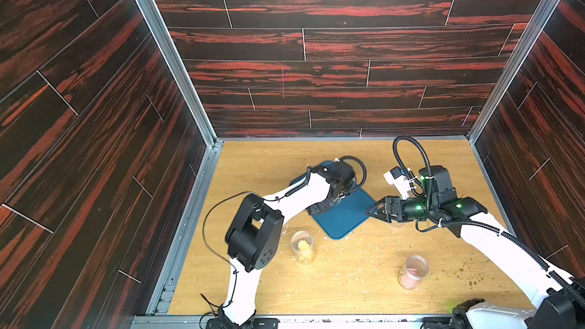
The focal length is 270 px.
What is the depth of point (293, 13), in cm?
82.3
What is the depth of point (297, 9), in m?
0.820
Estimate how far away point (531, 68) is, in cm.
90.3
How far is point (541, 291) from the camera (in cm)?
42.5
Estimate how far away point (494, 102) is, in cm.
108.1
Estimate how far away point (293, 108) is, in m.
1.109
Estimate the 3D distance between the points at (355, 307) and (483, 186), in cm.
69.2
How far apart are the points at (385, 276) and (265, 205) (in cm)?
51.3
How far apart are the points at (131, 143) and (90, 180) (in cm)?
15.9
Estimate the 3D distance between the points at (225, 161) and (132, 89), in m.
0.451
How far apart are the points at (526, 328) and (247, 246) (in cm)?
52.4
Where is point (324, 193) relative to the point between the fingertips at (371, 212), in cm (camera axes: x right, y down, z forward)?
-12.9, -6.5, -10.8
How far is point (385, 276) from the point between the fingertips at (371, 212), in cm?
24.0
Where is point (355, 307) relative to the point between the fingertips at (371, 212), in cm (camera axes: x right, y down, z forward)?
-4.1, 28.6, 3.0
